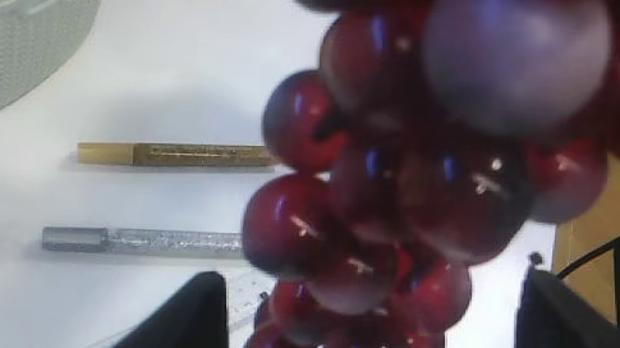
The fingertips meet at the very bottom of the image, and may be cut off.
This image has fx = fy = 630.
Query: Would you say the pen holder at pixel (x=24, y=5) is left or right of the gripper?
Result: Left
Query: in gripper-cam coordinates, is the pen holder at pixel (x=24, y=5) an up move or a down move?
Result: Up
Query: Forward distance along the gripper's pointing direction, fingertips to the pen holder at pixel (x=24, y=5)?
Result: 251 millimeters
